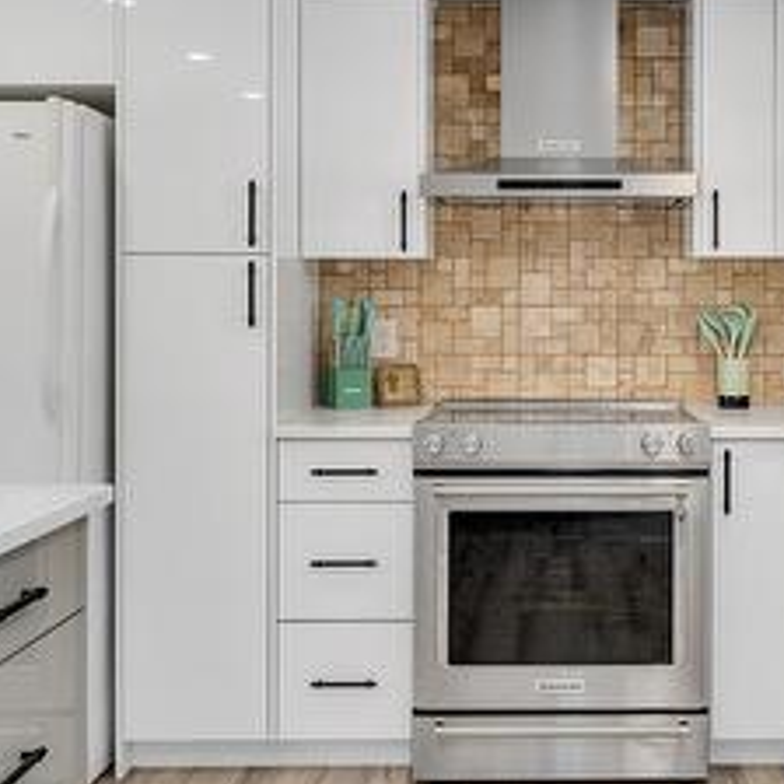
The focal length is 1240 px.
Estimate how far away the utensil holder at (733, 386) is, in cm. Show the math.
Edge pixels: (733, 356), (733, 408)
Real span ≈ 16.2 cm
Span in the image = 408 − 356 = 52 px
Depth = focal length × real span / span in the image = 1240 × 16.2 / 52 = 386.3 cm
